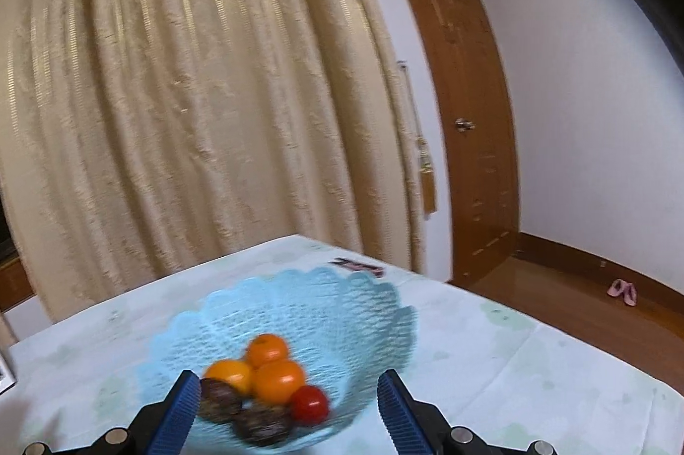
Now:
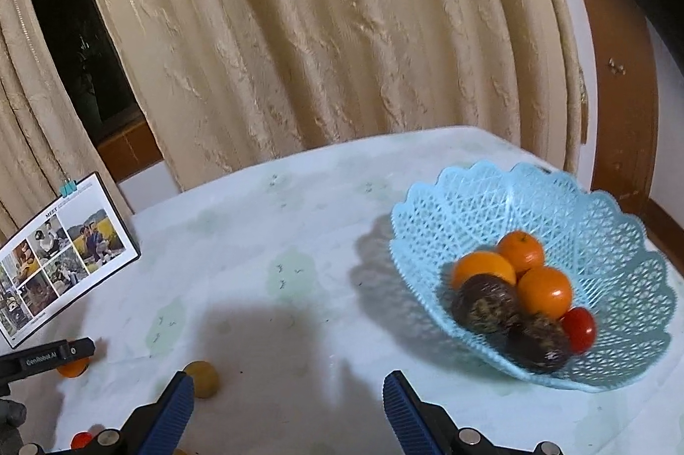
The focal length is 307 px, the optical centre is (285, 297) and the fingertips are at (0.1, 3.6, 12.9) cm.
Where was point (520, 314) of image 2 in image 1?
[242, 403]
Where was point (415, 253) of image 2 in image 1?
[174, 369]
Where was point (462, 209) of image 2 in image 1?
[229, 325]
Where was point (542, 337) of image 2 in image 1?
[249, 419]
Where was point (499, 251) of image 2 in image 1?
[244, 354]
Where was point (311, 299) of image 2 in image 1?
[118, 414]
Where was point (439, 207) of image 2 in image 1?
[204, 328]
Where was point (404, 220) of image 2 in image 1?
[165, 345]
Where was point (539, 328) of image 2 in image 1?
[252, 411]
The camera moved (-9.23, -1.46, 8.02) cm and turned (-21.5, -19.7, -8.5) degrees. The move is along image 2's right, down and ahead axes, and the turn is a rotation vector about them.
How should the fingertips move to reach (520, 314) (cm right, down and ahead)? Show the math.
Same point in image 1: (242, 403)
Lens distortion: too large to triangulate
Estimated depth ~ 13.5 cm
Right of the camera ~ 13.3 cm
Down from the camera ~ 1.0 cm
Offset = (right, down, depth) - fingertips = (13.3, 1.0, 13.5) - (0.1, 3.6, 12.9) = (13.2, -2.6, 0.6) cm
If I closed now, would that point be between the fingertips? no
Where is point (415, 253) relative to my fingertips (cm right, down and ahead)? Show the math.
Same point in image 1: (174, 369)
Lens distortion: too large to triangulate
Estimated depth ~ 18.9 cm
Right of the camera ~ 8.6 cm
Down from the camera ~ -2.9 cm
Offset = (right, down, depth) - fingertips = (8.6, -2.9, 18.9) - (0.1, 3.6, 12.9) = (8.5, -6.5, 6.0) cm
If I closed now, would that point be between the fingertips? no
